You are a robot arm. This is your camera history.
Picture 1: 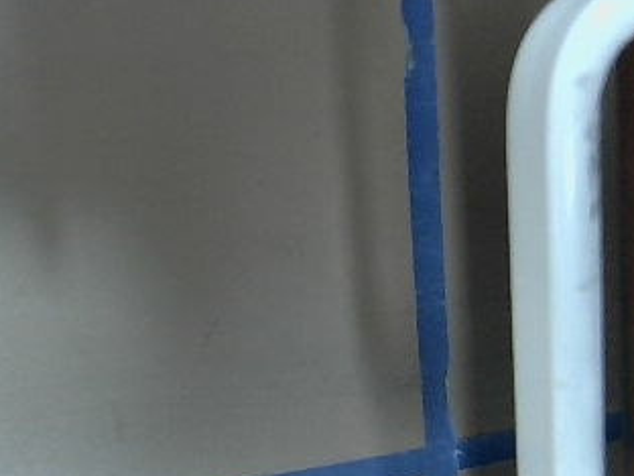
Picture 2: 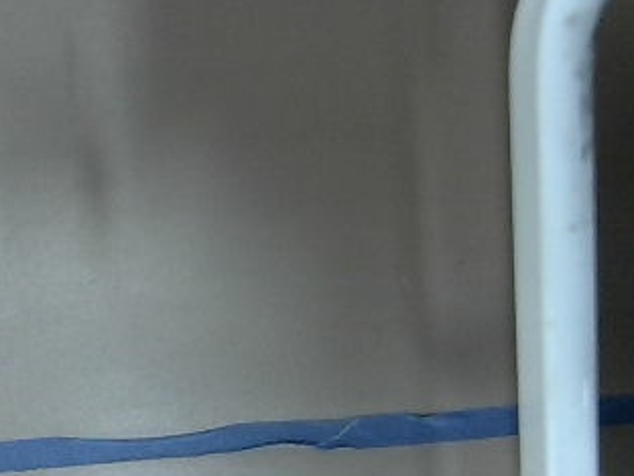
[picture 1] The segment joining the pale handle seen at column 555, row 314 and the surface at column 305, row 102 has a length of 0.131 m.
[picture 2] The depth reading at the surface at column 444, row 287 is 0.295 m.
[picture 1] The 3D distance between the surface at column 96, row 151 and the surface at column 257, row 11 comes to 0.061 m.
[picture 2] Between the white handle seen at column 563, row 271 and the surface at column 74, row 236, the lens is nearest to the white handle seen at column 563, row 271.
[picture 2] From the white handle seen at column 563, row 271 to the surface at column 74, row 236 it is 0.163 m.
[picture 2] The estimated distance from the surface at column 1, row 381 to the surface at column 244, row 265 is 0.081 m.
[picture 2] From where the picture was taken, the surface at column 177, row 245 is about 0.278 m away.
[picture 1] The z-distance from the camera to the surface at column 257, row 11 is 0.266 m.
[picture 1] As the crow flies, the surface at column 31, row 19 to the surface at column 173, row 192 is 0.063 m.
